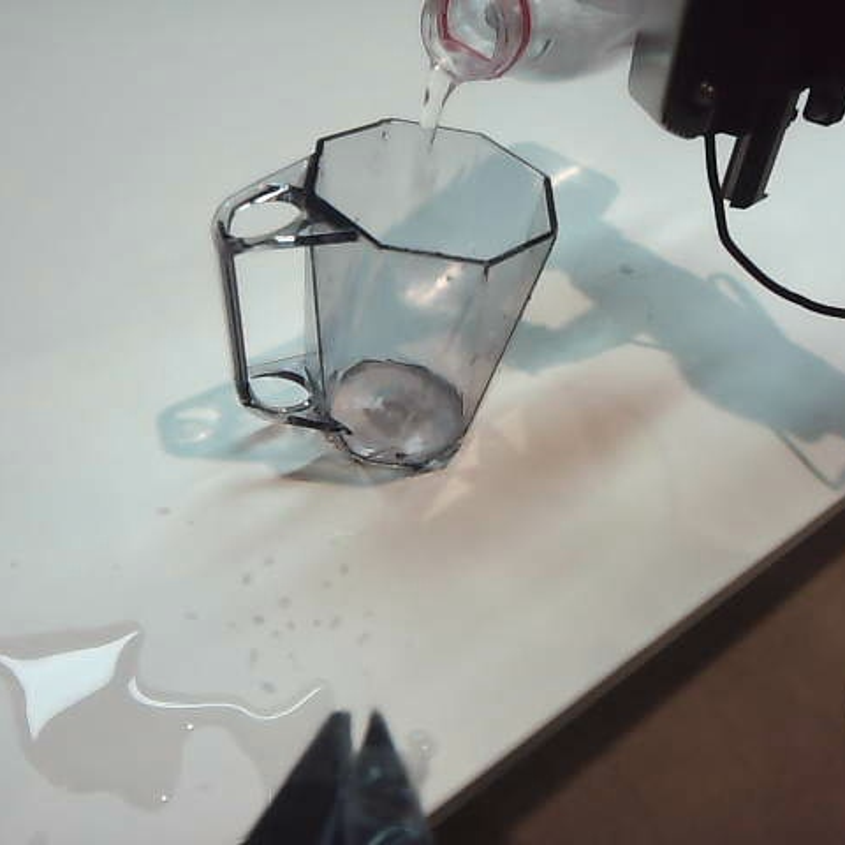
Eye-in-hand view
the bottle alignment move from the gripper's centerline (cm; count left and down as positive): (-2.1, -6.2)
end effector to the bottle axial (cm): 22.9
